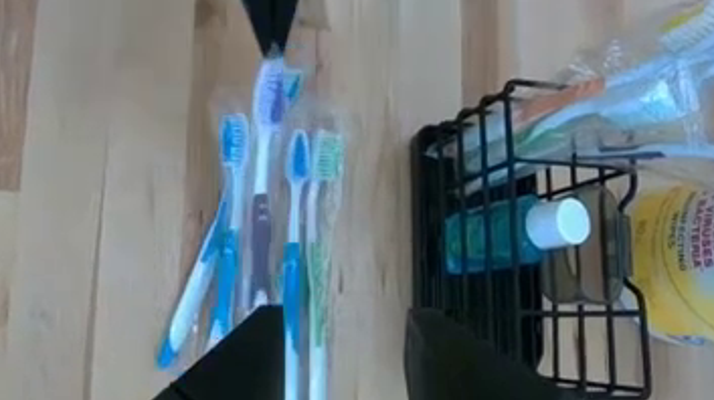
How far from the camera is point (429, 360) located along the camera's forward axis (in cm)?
9.1

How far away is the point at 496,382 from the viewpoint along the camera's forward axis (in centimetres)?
7.8

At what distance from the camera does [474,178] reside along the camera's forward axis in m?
0.356

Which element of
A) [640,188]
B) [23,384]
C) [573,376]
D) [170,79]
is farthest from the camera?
[640,188]

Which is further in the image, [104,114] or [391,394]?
[391,394]

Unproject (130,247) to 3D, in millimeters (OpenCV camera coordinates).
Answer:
(-123, 26, 346)

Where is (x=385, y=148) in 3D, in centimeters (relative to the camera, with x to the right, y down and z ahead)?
(1.6, -3.2, 41.1)

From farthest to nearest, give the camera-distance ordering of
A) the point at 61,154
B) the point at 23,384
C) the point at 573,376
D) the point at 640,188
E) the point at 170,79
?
the point at 640,188 → the point at 573,376 → the point at 170,79 → the point at 61,154 → the point at 23,384

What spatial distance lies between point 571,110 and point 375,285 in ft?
0.533

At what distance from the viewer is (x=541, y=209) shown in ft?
1.083

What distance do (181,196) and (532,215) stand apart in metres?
0.186

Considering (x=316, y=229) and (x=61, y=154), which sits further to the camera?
(x=316, y=229)

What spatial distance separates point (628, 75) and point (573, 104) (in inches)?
0.95

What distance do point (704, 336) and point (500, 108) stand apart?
200mm

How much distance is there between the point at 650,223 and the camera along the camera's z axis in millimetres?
426

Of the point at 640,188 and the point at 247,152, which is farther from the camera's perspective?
the point at 640,188

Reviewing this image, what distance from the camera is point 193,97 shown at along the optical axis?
1.224 feet

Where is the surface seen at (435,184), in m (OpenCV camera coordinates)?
(0.046, -0.009, 0.403)

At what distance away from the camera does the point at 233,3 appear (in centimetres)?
39.2

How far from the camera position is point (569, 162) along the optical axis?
32.9 centimetres

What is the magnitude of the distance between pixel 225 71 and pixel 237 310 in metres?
0.140

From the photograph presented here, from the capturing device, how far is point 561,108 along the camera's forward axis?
290 millimetres

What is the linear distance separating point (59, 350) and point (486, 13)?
0.342m
